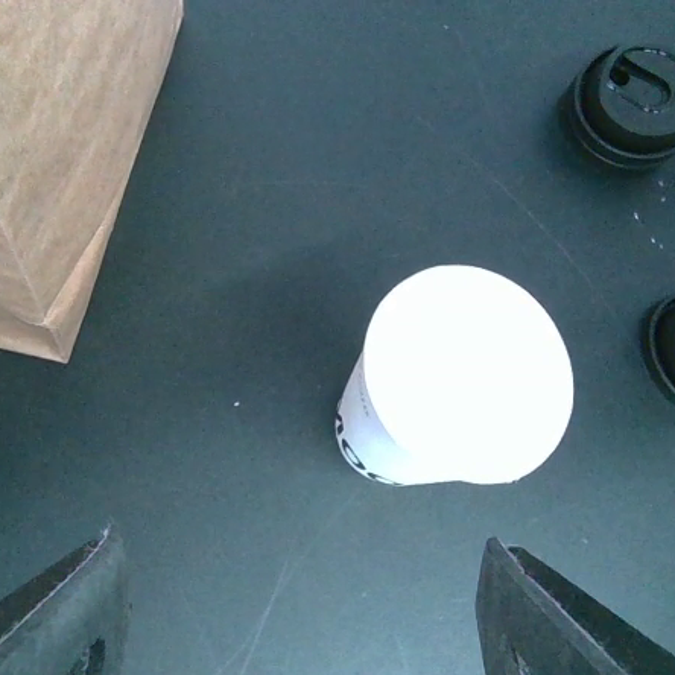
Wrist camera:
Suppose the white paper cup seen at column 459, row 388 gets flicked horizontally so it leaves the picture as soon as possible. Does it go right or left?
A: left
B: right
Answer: B
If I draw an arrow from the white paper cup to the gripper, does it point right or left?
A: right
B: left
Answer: B
